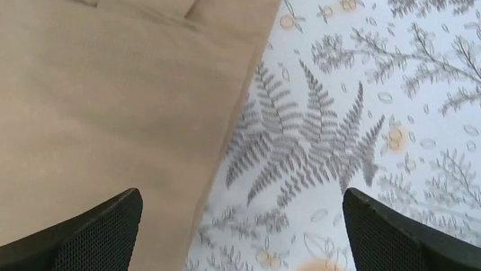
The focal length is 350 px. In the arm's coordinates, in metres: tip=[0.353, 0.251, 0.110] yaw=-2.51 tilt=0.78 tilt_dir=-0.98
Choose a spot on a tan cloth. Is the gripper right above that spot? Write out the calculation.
Tan cloth: at (85, 103)
Going straight down, the gripper lands at: (238, 168)
Error right in the picture: about -0.098 m
Error up in the picture: about 0.043 m
Picture right, in the arm's axes = (cos(yaw), sin(yaw)) = (cos(-2.51), sin(-2.51)) = (-0.807, -0.590)
Picture up, in the arm's axes = (-sin(yaw), cos(yaw)) = (0.590, -0.807)
Move = error right * picture right + error up * picture up = -0.098 * (-0.807, -0.590) + 0.043 * (0.590, -0.807) = (0.104, 0.023) m
Goal = tip + move = (0.353, 0.251) + (0.104, 0.023) = (0.457, 0.274) m
Distance to move = sqrt(0.104^2 + 0.023^2) = 0.107 m
Lined up (within 0.02 m)? 0.107 >= 0.02, so no
